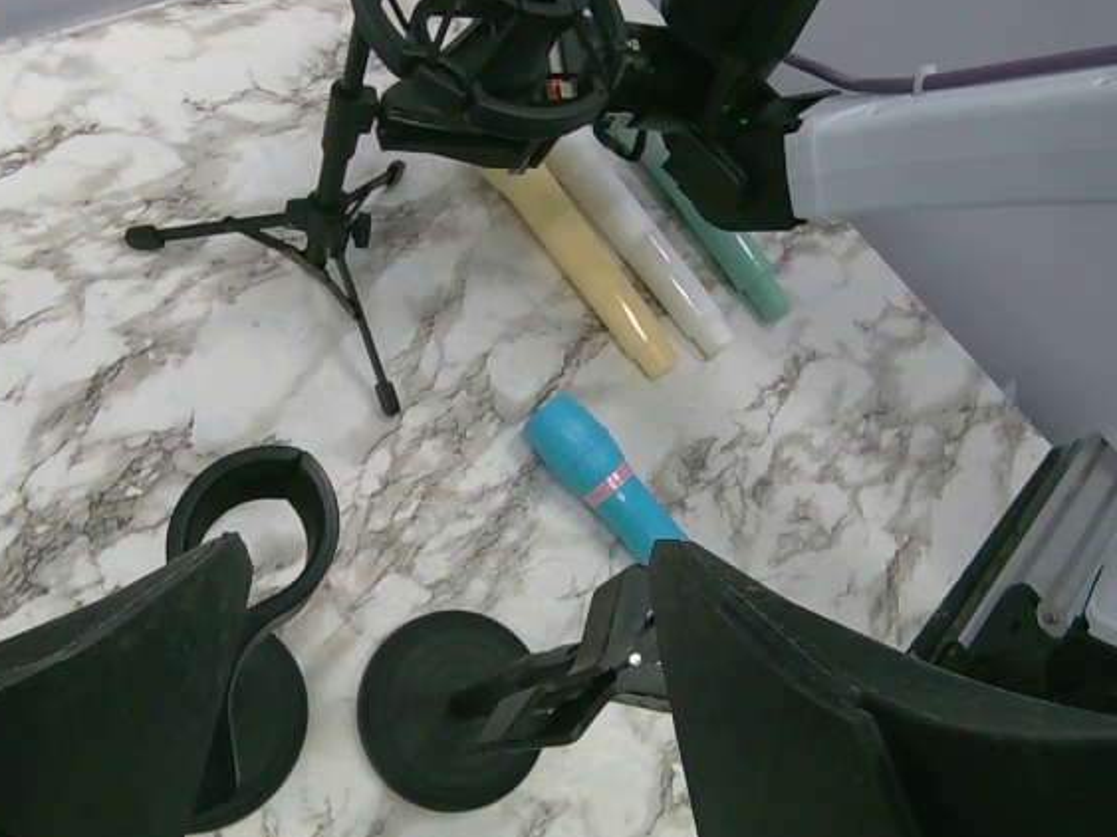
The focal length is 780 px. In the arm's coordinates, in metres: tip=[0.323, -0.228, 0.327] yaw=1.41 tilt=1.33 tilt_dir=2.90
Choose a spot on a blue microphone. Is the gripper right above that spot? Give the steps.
Blue microphone: pixel (572, 443)
Where the gripper would land: (302, 731)
Error right in the image ≈ 0.145 m
Error up in the image ≈ 0.171 m
Image right, in the arm's axes = (cos(yaw), sin(yaw)) = (cos(1.41), sin(1.41)) = (0.160, 0.987)
Image up, in the arm's axes = (-sin(yaw), cos(yaw)) = (-0.987, 0.160)
Move = error right × image right + error up × image up = 0.145 × (0.160, 0.987) + 0.171 × (-0.987, 0.160) = (-0.146, 0.170) m
New position = tip + move = (0.323, -0.228) + (-0.146, 0.170) = (0.177, -0.058) m
Length of the move = √((-0.146)² + 0.170²) = 0.224 m
Lined up (within 0.02 m)? 0.224 ≥ 0.02, so no
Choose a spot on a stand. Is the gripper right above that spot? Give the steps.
Stand: pixel (330, 215)
Where the gripper would land: (302, 731)
Error right in the image ≈ -0.018 m (as if seen from straight overhead; perspective puts the point's pixel right of the landing spot)
Error up in the image ≈ 0.281 m
Image right, in the arm's axes = (cos(yaw), sin(yaw)) = (cos(1.41), sin(1.41)) = (0.160, 0.987)
Image up, in the arm's axes = (-sin(yaw), cos(yaw)) = (-0.987, 0.160)
Move = error right × image right + error up × image up = -0.018 × (0.160, 0.987) + 0.281 × (-0.987, 0.160) = (-0.280, 0.027) m
New position = tip + move = (0.323, -0.228) + (-0.280, 0.027) = (0.043, -0.201) m
Length of the move = √((-0.280)² + 0.027²) = 0.281 m
Lined up (within 0.02 m)? 0.281 ≥ 0.02, so no
